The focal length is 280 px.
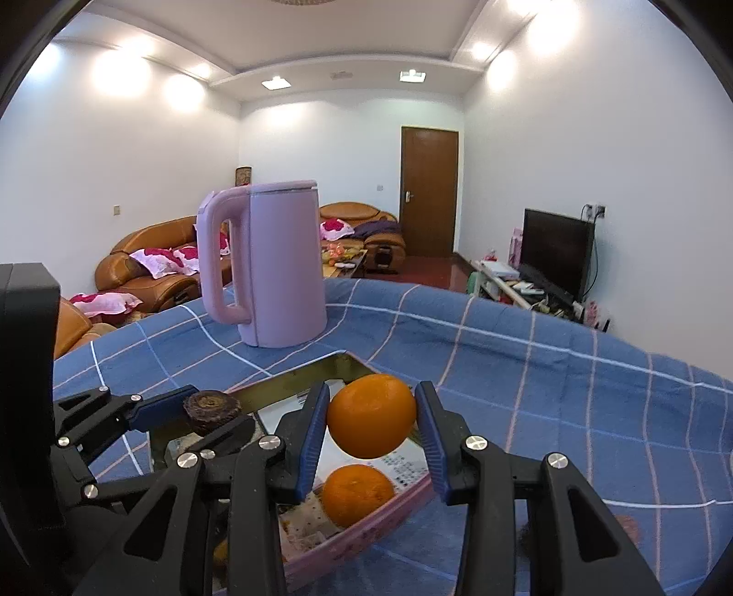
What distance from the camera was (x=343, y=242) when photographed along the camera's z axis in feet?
10.232

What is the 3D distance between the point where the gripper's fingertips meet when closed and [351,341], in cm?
25.4

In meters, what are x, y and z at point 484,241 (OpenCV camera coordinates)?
(1.358, -0.864, 3.036)

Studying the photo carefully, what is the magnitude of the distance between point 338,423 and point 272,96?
198.82 inches

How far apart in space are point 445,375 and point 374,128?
4.322 meters

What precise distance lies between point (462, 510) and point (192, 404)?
195 millimetres

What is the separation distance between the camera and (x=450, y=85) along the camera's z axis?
295.5 centimetres

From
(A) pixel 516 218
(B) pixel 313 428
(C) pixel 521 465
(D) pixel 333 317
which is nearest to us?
(C) pixel 521 465

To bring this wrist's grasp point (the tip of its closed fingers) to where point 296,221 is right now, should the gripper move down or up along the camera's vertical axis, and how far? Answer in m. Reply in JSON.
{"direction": "up", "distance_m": 0.151}

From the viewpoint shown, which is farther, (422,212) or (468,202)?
(422,212)

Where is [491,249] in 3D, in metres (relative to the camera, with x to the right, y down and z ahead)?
(1.349, -0.733, 2.851)

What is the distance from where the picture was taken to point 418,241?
13.781ft

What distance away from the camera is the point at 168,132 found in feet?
6.956

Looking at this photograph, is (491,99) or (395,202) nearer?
(491,99)

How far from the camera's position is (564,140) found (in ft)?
4.218

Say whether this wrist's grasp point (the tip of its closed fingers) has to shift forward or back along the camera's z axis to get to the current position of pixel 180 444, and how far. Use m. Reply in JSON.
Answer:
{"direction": "forward", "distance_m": 0.050}

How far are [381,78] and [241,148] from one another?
8.097 feet

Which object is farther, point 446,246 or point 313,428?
point 446,246

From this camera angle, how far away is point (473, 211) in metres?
3.399

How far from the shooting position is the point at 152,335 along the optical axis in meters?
0.319

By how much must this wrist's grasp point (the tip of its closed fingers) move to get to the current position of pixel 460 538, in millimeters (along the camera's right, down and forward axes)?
(60, 112, 8)

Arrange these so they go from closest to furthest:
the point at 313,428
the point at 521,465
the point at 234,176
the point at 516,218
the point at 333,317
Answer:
the point at 521,465 < the point at 313,428 < the point at 333,317 < the point at 516,218 < the point at 234,176

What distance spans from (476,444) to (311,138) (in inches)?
180.00

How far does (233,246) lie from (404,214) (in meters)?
4.060

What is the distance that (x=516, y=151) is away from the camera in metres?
2.008

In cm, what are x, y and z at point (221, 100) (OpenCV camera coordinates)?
(-223.0, -324.1, 287.1)

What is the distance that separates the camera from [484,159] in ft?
9.360
